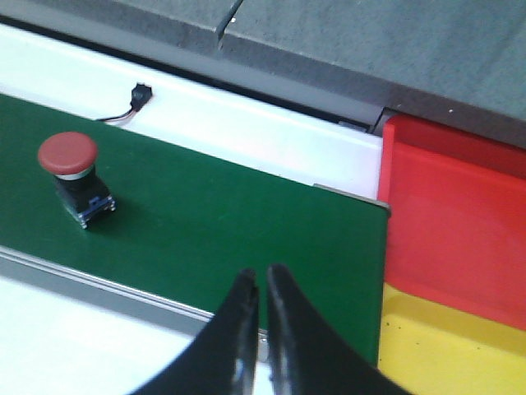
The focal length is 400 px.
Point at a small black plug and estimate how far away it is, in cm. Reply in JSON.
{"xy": [141, 94], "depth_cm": 51.6}
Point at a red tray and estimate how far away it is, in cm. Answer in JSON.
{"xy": [454, 184], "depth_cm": 51.2}
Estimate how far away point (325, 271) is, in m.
0.342
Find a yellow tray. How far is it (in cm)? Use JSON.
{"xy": [440, 350], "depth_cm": 38.3}
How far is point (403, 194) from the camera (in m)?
0.489
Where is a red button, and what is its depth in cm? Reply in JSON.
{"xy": [68, 152], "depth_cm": 27.4}
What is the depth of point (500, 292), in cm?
42.6
